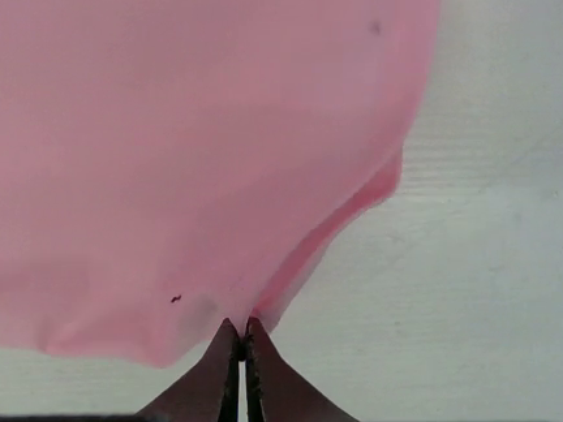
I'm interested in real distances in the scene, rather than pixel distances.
> Next, the distance between point 464,55 and point 472,367.
The distance of point 464,55 from point 472,367 is about 13.9 centimetres.
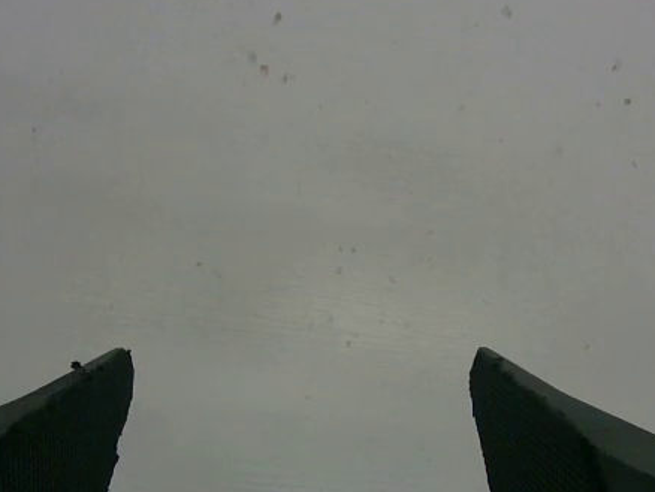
> Next, the distance between point 27,429 and point 74,304.
The distance of point 27,429 from point 74,304 is about 25.3 centimetres.
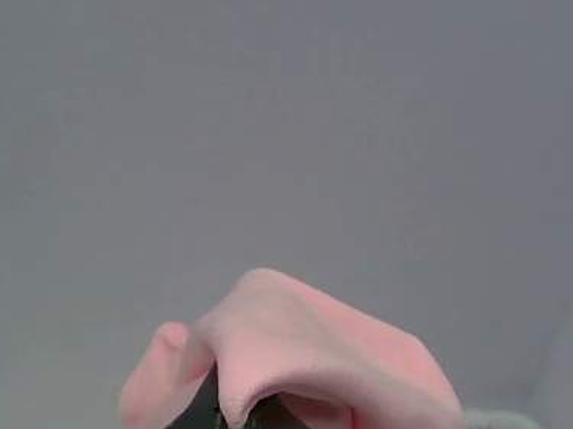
> Next, the distance between point 140,137 and point 174,269.
The distance of point 140,137 from point 174,269 is about 13.4 centimetres.
